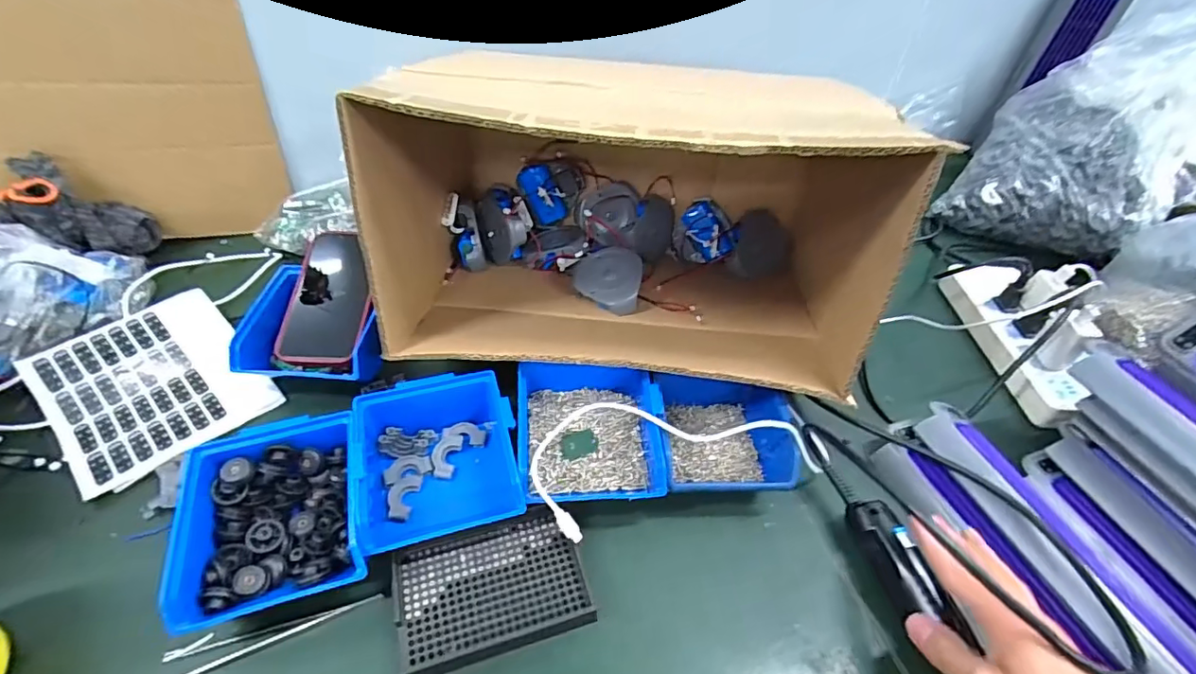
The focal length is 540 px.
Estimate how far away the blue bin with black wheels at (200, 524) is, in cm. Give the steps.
Opposite edges: (348, 411), (169, 634)
Real span ≈ 21.4 cm
Span in the image = sqrt((348 - 169)^2 + (634 - 411)^2) = 286 px
Distance from the camera = focal length * real span / span in the image = 540 * 21.4 / 286 = 40.4 cm
